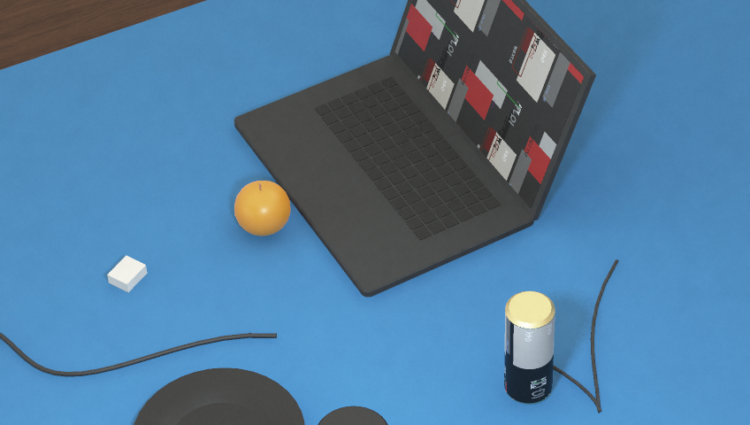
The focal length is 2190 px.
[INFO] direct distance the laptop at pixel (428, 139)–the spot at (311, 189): 0.16 m.
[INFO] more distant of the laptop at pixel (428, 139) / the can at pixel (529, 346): The laptop.
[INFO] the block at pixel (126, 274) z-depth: 2.54 m.
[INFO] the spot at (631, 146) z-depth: 2.68 m.
